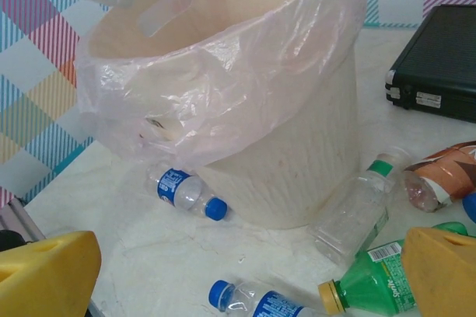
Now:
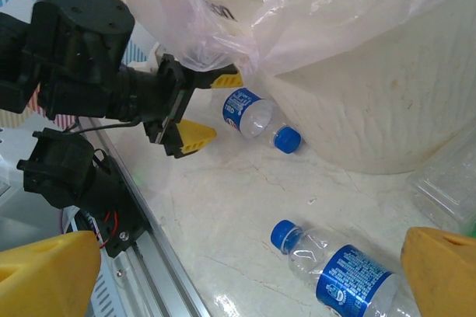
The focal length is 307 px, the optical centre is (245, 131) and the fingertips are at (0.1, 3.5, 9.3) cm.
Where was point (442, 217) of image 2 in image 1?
[334, 256]
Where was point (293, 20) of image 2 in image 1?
[202, 138]
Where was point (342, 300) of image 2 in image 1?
out of view
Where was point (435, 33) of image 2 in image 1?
[296, 131]
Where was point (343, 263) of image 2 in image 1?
[267, 307]
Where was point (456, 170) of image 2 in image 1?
[338, 218]
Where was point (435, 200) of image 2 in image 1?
[327, 243]
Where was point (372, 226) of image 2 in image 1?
[290, 272]
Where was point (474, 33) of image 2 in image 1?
[322, 127]
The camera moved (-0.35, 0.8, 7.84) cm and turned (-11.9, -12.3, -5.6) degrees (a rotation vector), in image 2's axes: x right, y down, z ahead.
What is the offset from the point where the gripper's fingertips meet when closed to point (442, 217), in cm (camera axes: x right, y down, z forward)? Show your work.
Same point in image 1: (334, 256)
Lens distortion: small
Corrected for the turn = (334, 256) rotated by (11.9, 12.3, 5.6) degrees = (392, 205)
Shift in x = 392 − 442 = -50 px
Pixels from centre = 392 − 245 = 147 px
Depth = (focal length × move right − pixels from centre × move ahead) / shift = (307 × (-0.35) − 147 × 7.84) / (-50) = (-107.45 − 1152.48) / (-50) = -1259.93 / (-50) = 25.2 cm
Right of the camera ≈ 16.4 cm
Down from the camera ≈ 7.2 cm
From the fingertips = (right, down, depth) − fingertips = (16.4, 7.2, 25.2) − (0.1, 3.5, 9.3) = (16.3, 3.7, 15.9) cm
Between the fingers? no
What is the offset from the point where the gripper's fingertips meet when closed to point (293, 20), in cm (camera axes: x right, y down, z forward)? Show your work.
Same point in image 1: (202, 138)
Lens distortion: small
Corrected for the turn = (202, 138) rotated by (11.9, 12.3, 5.6) degrees = (271, 73)
Shift in y = 73 − 20 = 53 px
Pixels from centre = 73 − 131 = -58 px
Depth = (focal length × move down − pixels from centre × move ahead) / shift = (307 × 0.8 − (-58) × 7.84) / 53 = (245.6 − (-454.72)) / 53 = 700.32 / 53 = 13.2 cm
Right of the camera = (x − centre x) × depth / focal length = (293 − 245) × 13.2 / 307 = 2.1 cm
Down from the camera = (y − centre y) × depth / focal length = (20 − 131) × 13.2 / 307 = -4.8 cm
From the fingertips = (right, down, depth) − fingertips = (2.1, -4.8, 13.2) − (0.1, 3.5, 9.3) = (2.0, -8.3, 3.9) cm
Between the fingers? no
